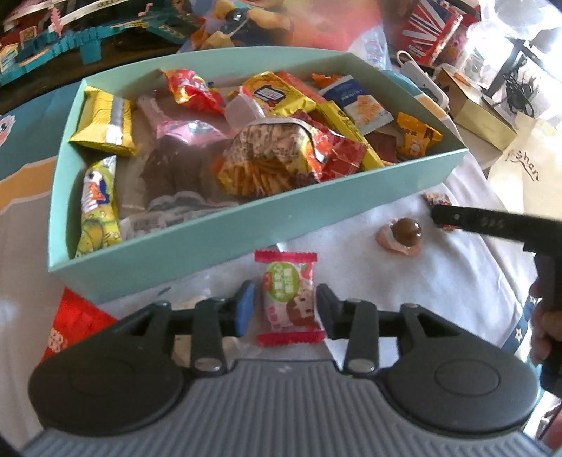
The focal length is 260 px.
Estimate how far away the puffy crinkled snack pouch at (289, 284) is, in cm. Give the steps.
True span ≈ 5.5 cm
Opposite edges: (288, 252), (291, 343)
Span in pixels = sqrt((291 - 288)^2 + (343 - 252)^2) = 91 px
Depth = focal length * true span / span in pixels = 260 * 5.5 / 91 = 15.7 cm
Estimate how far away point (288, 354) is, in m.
0.150
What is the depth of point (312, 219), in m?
0.186
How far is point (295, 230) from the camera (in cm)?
18.7
